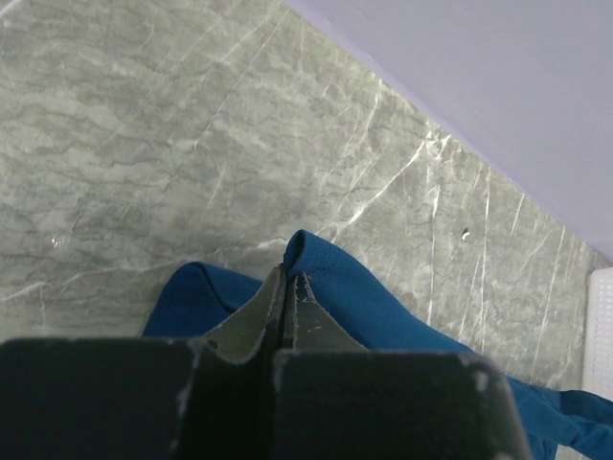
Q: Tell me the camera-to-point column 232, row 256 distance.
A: 23.0 cm
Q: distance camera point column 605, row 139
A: 33.5 cm
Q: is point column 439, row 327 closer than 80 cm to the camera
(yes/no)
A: yes
